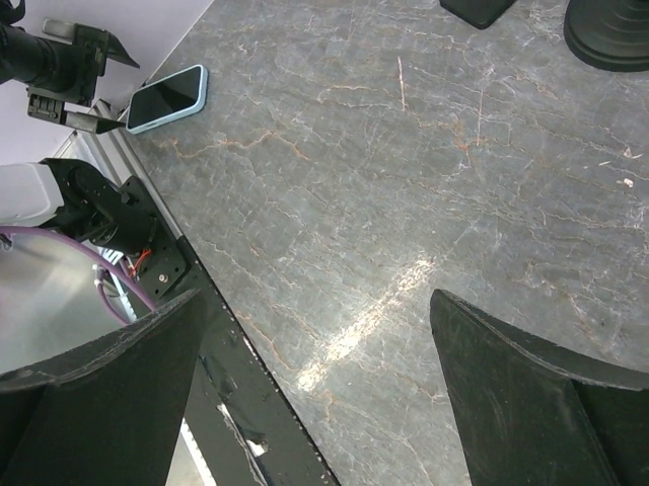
<question>The phone at 167,98 — depth? Reply in plain English.</question>
<answer>It's 58.6 cm away.</answer>
<question>Guess how far point 327,136 is from the lens. Reply in plain English.</question>
<answer>Estimated at 45.4 cm.</answer>
<question>Kindly provide the distance between the phone at 167,98 and point 483,433. Reply in plain English.</question>
<answer>Just about 61.6 cm.</answer>
<question>For point 483,433 and point 582,429, whose distance to the camera is larger? Reply in plain English.</question>
<answer>That's point 483,433.</answer>
<question>Identify the one closer to the camera: point 506,178 or point 160,314. Reply in plain English.</question>
<answer>Point 160,314 sits closer.</answer>
<question>i need the depth for point 393,159
Reply in plain English.</question>
<answer>The camera is 40.9 cm from point 393,159.</answer>
<question>I'm checking: point 295,21 further than 100 cm from the camera?</question>
<answer>no</answer>
